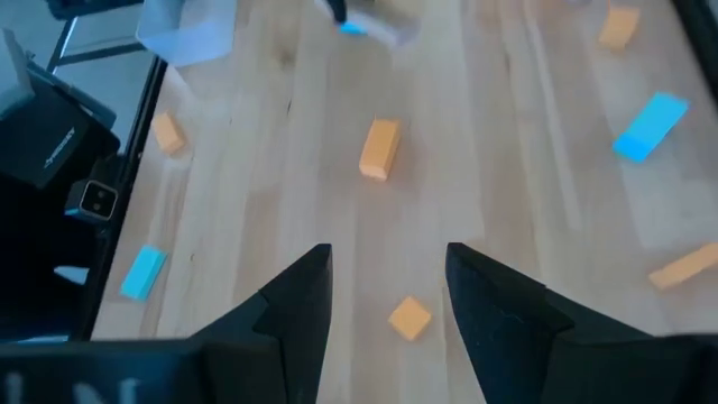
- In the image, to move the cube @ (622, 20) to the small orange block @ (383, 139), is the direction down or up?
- down
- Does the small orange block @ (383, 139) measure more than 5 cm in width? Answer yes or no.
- no
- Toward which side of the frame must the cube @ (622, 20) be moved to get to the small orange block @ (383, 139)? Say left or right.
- left
